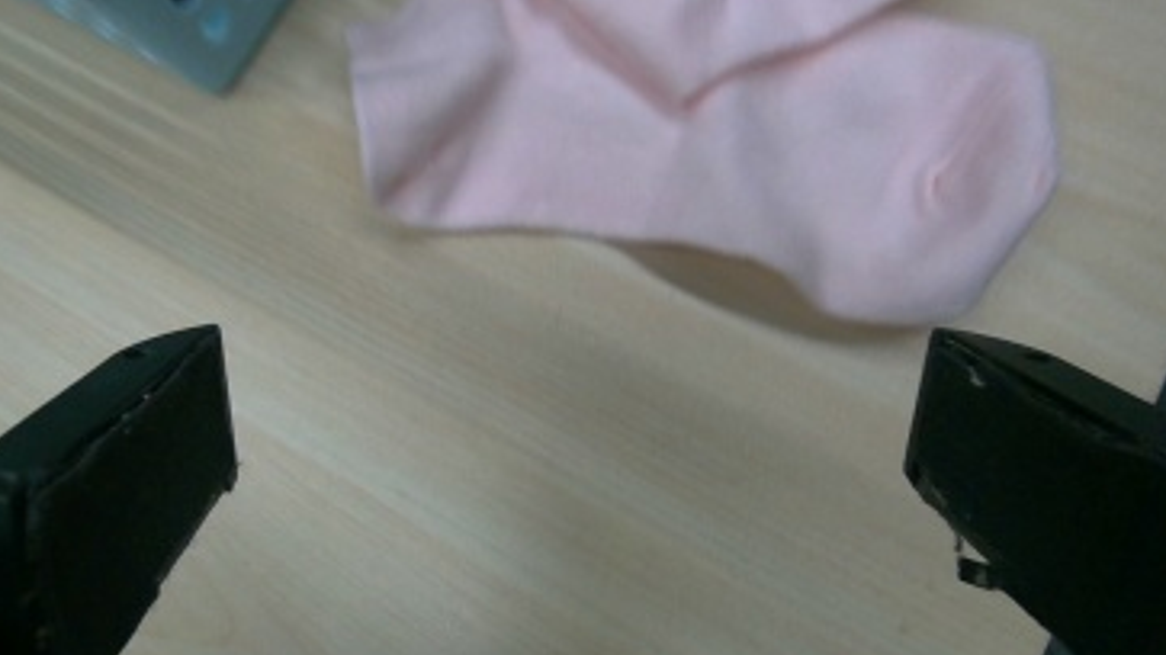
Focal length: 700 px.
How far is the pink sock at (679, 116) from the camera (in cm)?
18.1
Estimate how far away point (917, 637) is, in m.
0.159
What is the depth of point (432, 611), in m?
0.171
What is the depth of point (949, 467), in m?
0.083
